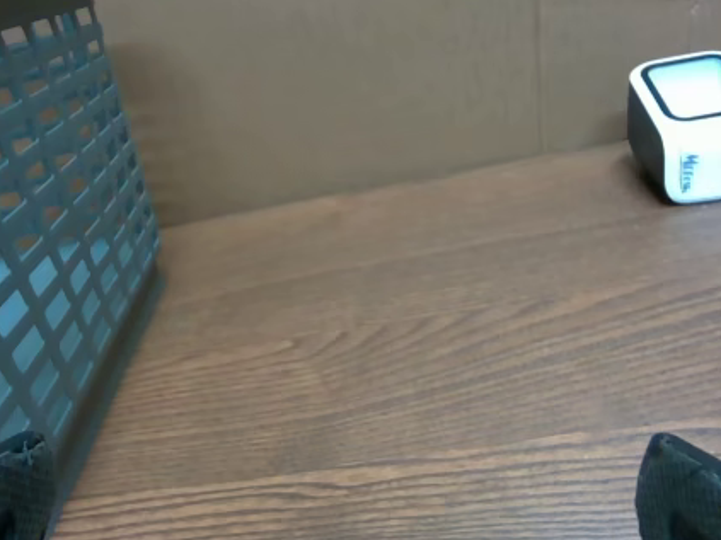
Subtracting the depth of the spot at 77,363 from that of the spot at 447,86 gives 0.242m.
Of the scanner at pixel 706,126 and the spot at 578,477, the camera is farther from the scanner at pixel 706,126.
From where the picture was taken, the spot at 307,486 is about 0.294m away.
